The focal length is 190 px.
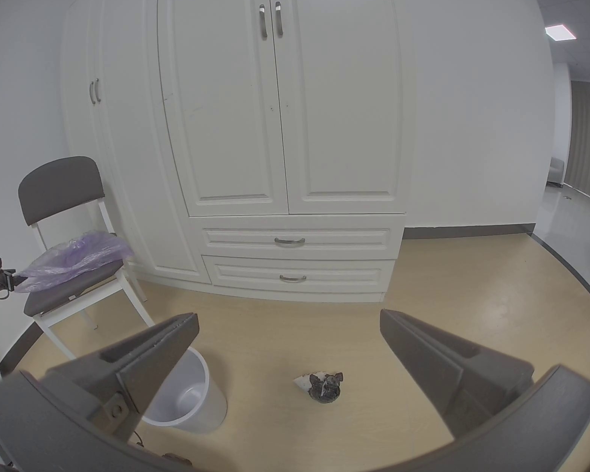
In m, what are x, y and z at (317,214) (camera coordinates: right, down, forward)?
(0.076, -0.069, 0.637)

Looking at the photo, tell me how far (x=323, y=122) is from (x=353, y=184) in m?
0.205

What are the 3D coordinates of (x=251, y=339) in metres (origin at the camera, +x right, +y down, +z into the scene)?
(-0.169, 0.416, 0.727)

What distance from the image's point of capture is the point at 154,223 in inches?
29.25

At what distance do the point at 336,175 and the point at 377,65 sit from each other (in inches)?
13.46

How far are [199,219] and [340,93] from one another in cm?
64.8

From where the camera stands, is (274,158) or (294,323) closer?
(274,158)

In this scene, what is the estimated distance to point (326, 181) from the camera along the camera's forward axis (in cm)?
58.1

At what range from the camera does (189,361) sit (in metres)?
0.467

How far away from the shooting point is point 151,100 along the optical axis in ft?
1.553

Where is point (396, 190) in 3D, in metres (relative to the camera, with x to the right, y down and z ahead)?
(0.322, -0.139, 0.567)

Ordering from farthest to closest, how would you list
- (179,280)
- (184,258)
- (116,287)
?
(179,280) → (184,258) → (116,287)

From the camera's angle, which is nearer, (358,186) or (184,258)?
(358,186)

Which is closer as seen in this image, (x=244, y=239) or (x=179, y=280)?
(x=244, y=239)

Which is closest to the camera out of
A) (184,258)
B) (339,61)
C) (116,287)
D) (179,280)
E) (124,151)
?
(339,61)

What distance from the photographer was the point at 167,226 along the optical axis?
0.744m

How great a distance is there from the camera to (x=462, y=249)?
1.101 meters

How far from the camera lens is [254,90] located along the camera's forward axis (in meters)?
0.457

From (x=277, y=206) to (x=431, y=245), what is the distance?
1.154m

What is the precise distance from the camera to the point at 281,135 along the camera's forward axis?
1.717 ft

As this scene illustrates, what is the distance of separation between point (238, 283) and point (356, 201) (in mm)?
617

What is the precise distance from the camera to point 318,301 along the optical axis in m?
0.865

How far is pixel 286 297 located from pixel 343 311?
0.259m
